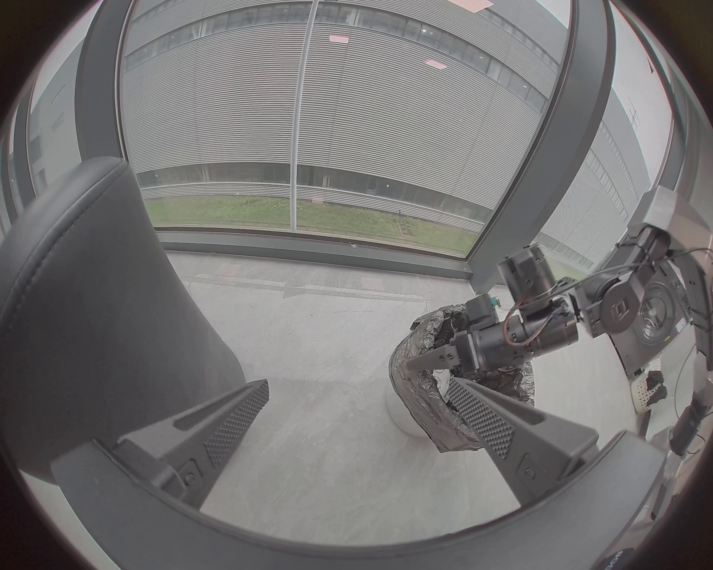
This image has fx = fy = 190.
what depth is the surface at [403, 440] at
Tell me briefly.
It's 35.2 centimetres away.
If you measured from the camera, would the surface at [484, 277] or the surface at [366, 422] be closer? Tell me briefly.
The surface at [366, 422] is closer.
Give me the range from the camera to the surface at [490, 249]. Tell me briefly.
About 65.8 centimetres.
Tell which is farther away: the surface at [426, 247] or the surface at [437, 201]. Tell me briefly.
The surface at [426, 247], it's more distant.
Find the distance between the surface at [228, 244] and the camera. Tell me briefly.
It's about 57.2 centimetres away.
